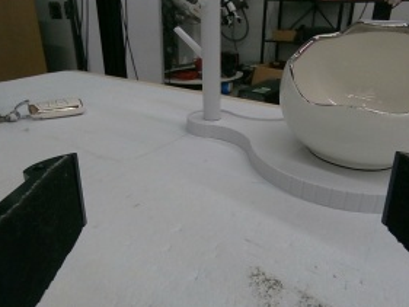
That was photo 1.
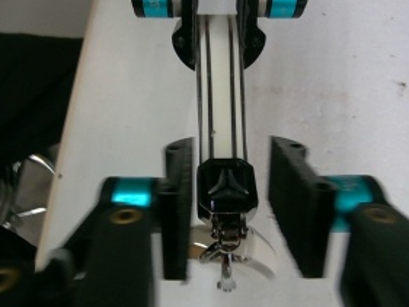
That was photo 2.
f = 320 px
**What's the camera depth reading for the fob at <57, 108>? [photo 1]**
413 mm

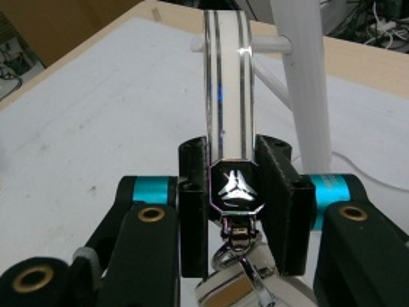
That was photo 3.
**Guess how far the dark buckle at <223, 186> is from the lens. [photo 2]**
93 mm

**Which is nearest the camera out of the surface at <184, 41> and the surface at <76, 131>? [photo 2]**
the surface at <184, 41>

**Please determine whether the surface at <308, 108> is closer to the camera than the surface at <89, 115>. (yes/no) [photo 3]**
yes

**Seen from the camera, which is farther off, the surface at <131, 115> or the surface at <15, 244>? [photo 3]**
the surface at <131, 115>

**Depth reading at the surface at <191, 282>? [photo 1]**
164 mm

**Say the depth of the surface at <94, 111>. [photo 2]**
242 mm

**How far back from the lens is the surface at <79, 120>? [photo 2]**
239 mm

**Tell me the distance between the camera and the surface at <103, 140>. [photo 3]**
371 mm

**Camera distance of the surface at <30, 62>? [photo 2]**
352 mm

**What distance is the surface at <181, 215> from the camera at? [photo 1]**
217 mm

